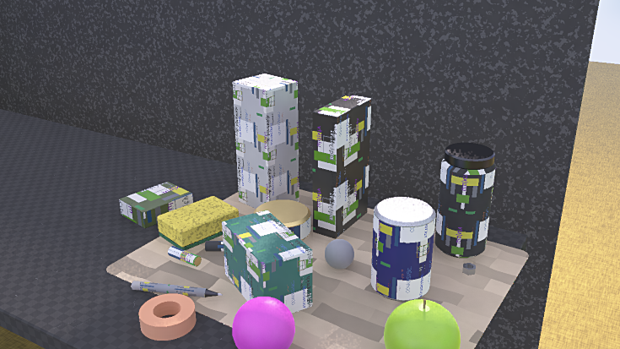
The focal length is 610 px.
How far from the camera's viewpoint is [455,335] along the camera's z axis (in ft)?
1.989

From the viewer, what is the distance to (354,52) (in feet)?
4.200

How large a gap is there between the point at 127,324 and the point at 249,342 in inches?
6.97

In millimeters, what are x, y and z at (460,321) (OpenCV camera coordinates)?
(176, 171, 712)

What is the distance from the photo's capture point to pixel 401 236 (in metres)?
0.708

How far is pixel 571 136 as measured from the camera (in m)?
1.117

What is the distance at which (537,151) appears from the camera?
3.800 feet

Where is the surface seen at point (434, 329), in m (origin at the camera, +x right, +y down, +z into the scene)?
(0.121, 0.151, 0.597)

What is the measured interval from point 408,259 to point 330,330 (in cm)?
12.4

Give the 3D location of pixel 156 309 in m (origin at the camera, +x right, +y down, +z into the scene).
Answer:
(-0.180, 0.158, 0.713)

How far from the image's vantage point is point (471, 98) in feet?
3.893

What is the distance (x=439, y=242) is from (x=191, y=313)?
14.01 inches

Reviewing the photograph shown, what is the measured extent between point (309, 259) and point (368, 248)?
17.4cm

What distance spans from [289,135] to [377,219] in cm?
27.0

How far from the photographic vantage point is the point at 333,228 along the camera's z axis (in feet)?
2.897

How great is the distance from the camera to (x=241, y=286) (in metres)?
0.756

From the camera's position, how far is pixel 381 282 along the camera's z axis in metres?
0.746

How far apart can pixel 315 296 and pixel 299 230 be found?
0.134 m
